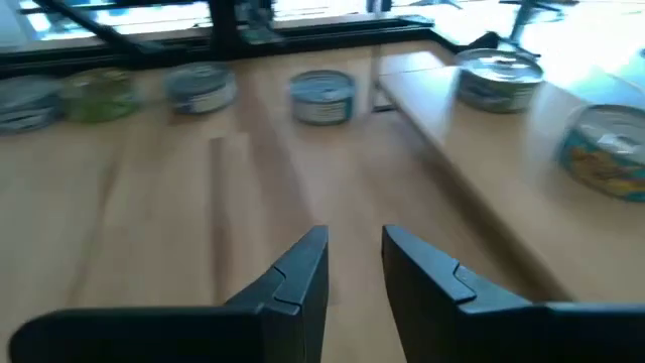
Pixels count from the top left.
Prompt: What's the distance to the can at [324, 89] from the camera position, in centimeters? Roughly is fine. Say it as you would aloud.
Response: forty centimetres

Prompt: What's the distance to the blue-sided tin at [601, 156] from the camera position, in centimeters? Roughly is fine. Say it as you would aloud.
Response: twenty-four centimetres

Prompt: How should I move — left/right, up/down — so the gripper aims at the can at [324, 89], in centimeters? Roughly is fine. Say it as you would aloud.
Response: two centimetres left, then two centimetres up

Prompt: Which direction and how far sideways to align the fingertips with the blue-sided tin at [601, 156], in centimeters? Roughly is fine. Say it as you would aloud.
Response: nineteen centimetres right

